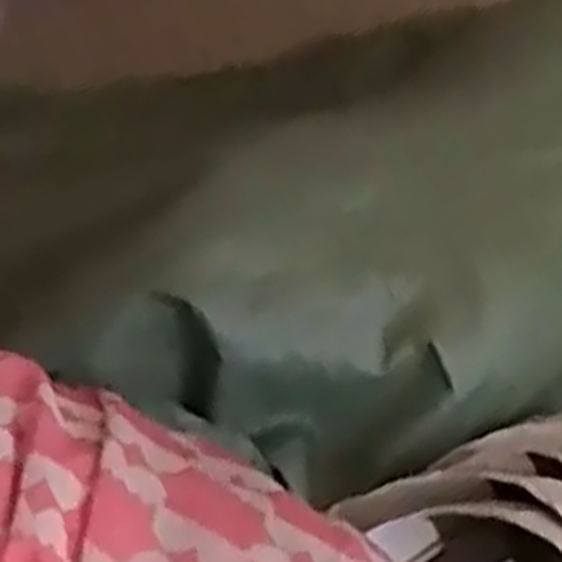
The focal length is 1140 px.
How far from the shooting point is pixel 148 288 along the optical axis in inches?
34.31

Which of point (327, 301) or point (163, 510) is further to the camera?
point (327, 301)

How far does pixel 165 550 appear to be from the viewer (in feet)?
0.88

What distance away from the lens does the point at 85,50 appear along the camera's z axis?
1314mm

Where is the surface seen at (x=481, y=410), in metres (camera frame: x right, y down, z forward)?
(0.157, 0.100, 0.902)

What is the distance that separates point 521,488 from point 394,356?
0.458ft

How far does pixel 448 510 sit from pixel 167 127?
19.31 inches

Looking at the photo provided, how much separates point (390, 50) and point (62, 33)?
381 millimetres

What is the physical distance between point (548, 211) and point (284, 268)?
0.26m

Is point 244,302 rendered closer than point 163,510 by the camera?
No

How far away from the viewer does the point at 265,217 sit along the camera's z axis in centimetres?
82.9

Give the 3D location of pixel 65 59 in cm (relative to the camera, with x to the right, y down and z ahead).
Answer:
(-25.1, -25.8, 131.1)

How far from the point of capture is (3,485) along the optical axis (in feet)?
0.89

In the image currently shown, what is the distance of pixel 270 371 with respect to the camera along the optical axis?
875mm

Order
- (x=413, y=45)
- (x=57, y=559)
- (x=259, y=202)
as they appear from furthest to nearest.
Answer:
(x=413, y=45)
(x=259, y=202)
(x=57, y=559)

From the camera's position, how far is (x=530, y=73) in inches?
39.78

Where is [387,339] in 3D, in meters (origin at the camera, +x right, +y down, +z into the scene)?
(0.082, 0.044, 0.881)

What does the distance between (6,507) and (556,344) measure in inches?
28.75

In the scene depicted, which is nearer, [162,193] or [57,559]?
[57,559]

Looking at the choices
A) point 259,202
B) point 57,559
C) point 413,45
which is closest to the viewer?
point 57,559

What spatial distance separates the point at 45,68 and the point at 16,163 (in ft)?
1.10

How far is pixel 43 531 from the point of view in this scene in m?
0.27

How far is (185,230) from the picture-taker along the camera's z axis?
0.84m
